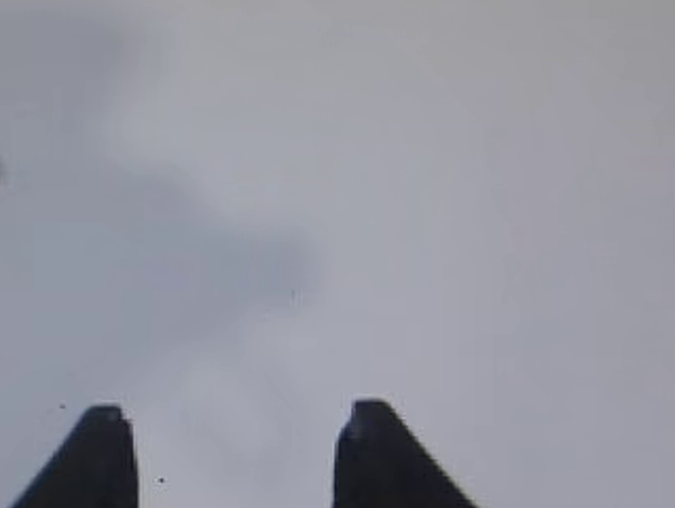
Query: how far is the surface at 104,94 from the surface at 436,166 in real life
(in inches)
Result: The surface at 436,166 and the surface at 104,94 are 5.2 in apart.
Query: How far is the surface at 104,94 from where the picture was taken (inches)?
Result: Seen from the camera, the surface at 104,94 lies at a depth of 15.4 in.
Query: Measure the straight-line distance from the surface at 527,255 to the surface at 426,134. (in inches)
Result: Measured in 3D, the distance from the surface at 527,255 to the surface at 426,134 is 2.4 in.
Query: Figure out whether the surface at 409,504 or the surface at 426,134 is nearer the camera.
Result: Out of the surface at 426,134 and the surface at 409,504, closest to the camera is the surface at 409,504.
Query: What's the camera's distance to the surface at 436,166 (inches)?
Result: The picture puts the surface at 436,166 at a depth of 16.1 in.
Query: Does the gap between the lens and the surface at 527,255 exceed 10 in? Return a boolean.
Result: true
Query: Please determine how far apart the surface at 409,504 and the surface at 134,79 are. (in inches)
Result: distance from the surface at 409,504 to the surface at 134,79 is roughly 12.8 in
